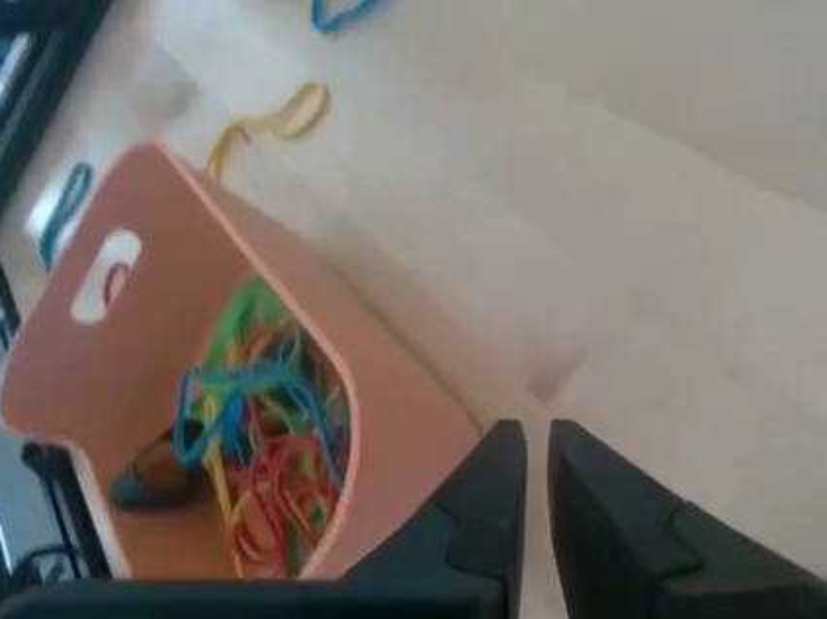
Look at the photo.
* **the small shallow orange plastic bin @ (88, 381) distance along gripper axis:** 169 millimetres
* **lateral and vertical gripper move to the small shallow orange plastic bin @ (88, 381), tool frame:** 191 millimetres left / 60 millimetres down
